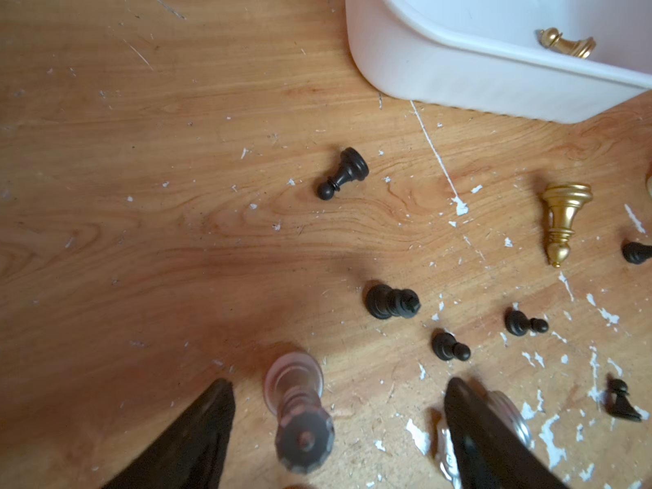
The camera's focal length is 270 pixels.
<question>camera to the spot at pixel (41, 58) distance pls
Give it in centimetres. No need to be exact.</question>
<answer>Maybe 15 centimetres.</answer>
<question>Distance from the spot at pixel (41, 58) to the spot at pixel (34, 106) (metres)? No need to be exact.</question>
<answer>Just about 0.03 metres.</answer>
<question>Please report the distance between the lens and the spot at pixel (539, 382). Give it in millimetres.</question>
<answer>Its depth is about 180 millimetres.</answer>
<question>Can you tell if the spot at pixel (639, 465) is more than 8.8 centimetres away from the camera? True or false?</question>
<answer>True</answer>
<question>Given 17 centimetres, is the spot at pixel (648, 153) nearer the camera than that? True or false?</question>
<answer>False</answer>
